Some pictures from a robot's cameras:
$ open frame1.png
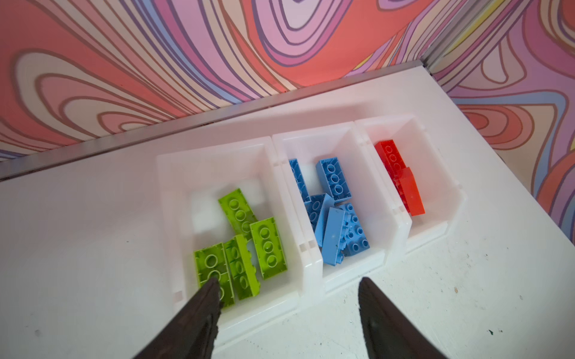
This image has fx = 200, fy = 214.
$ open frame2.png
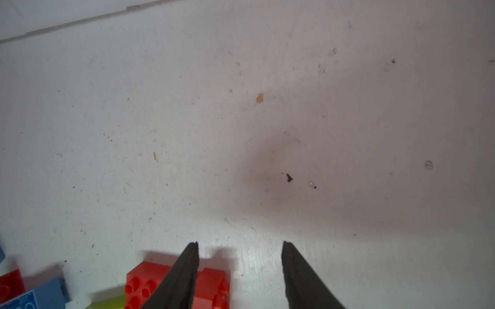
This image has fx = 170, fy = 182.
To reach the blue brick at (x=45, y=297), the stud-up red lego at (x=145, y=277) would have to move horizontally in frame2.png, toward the left.
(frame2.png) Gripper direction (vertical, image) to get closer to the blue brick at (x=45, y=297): down.
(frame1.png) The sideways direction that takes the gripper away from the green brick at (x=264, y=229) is right.
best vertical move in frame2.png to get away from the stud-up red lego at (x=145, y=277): up
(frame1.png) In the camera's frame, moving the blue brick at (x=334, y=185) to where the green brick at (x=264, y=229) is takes 99mm left, 51mm down and 52mm back.
